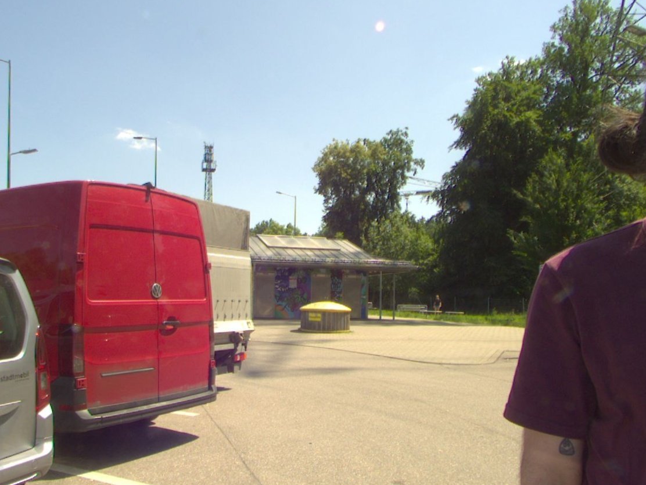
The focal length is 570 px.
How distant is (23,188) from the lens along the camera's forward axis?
5.19m

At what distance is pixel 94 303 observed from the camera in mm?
4748

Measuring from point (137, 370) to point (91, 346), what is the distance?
540 mm

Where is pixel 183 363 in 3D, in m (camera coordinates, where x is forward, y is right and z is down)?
(5.56, -1.42, 1.16)

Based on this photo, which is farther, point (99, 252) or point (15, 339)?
point (99, 252)

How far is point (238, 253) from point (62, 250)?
4.60 m

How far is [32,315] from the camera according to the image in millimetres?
3696

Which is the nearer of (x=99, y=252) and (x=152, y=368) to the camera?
(x=99, y=252)

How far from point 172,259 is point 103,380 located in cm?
138

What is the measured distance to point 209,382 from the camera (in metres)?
5.96

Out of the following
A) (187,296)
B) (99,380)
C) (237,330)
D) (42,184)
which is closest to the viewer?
(99,380)

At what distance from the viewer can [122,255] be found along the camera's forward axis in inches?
200

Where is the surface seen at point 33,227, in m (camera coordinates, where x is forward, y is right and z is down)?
(4.99, -2.66, -0.15)

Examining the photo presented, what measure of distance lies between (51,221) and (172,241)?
120 cm

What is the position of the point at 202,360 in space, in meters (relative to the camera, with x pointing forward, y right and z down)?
(5.89, -1.29, 1.20)

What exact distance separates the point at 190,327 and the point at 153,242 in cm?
96

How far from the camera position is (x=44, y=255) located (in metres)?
4.88

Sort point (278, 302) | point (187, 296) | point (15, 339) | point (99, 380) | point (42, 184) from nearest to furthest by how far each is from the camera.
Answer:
1. point (15, 339)
2. point (99, 380)
3. point (42, 184)
4. point (187, 296)
5. point (278, 302)

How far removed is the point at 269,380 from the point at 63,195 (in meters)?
6.28

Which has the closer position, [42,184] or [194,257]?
[42,184]

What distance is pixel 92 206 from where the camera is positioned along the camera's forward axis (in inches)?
192

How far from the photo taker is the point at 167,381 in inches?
210

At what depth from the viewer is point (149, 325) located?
5.22 meters
